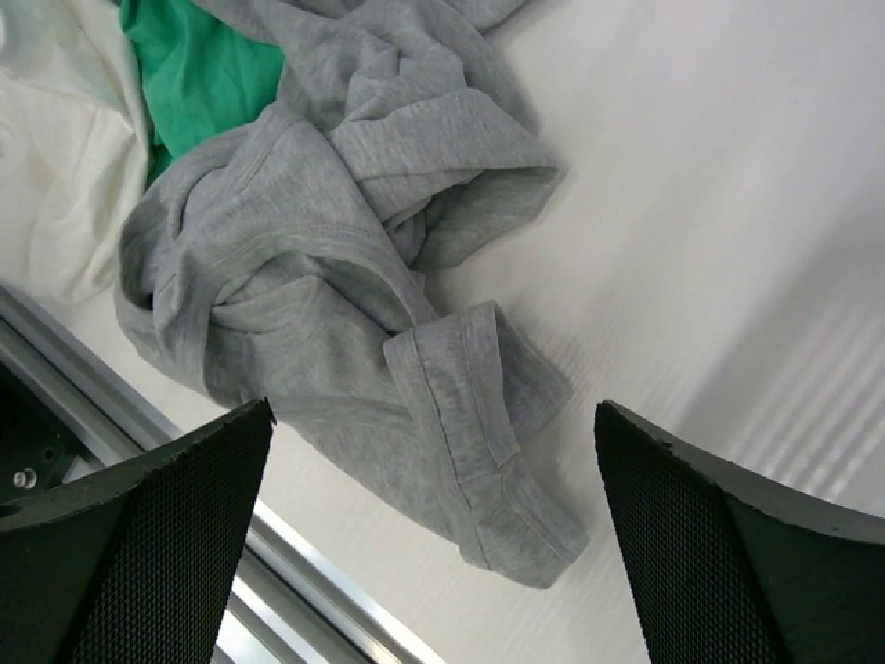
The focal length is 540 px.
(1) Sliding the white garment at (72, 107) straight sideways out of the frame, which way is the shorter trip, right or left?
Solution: left
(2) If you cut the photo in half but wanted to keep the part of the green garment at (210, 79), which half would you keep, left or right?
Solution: left
